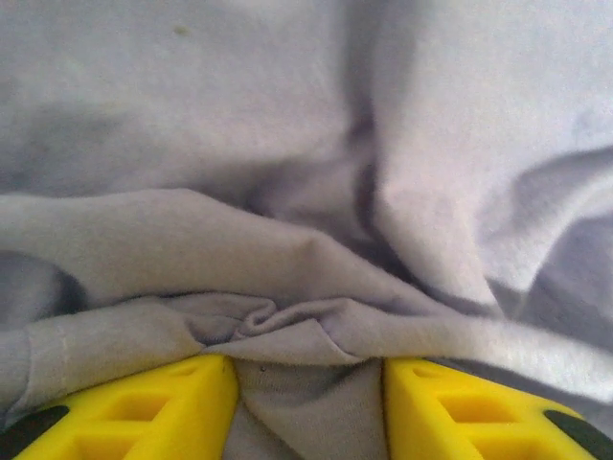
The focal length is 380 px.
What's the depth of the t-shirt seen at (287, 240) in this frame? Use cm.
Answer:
Approximately 8.7 cm.
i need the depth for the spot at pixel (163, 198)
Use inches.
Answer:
Around 3.2 in.
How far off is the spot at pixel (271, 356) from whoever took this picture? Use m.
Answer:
Maybe 0.084 m.
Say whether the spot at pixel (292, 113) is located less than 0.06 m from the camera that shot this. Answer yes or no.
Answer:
No
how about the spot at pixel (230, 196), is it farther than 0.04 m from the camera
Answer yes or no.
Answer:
Yes
